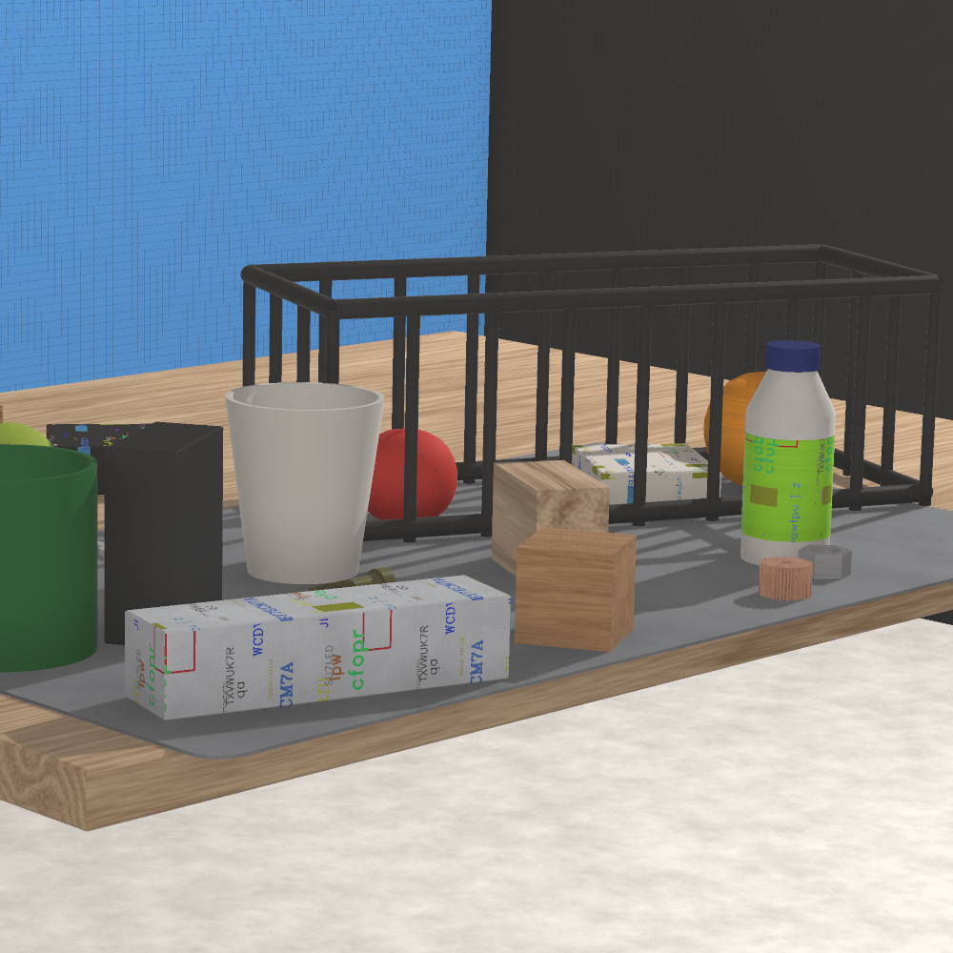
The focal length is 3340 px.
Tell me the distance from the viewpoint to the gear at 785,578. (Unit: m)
about 1.77 meters
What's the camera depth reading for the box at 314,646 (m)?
about 1.55 meters
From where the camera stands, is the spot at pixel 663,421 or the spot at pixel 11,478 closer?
the spot at pixel 11,478
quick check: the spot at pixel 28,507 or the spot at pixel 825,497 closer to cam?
the spot at pixel 28,507
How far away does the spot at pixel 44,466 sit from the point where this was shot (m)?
about 1.66 meters
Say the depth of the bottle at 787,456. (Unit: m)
about 1.84 meters
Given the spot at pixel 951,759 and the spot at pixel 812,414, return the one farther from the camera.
the spot at pixel 951,759
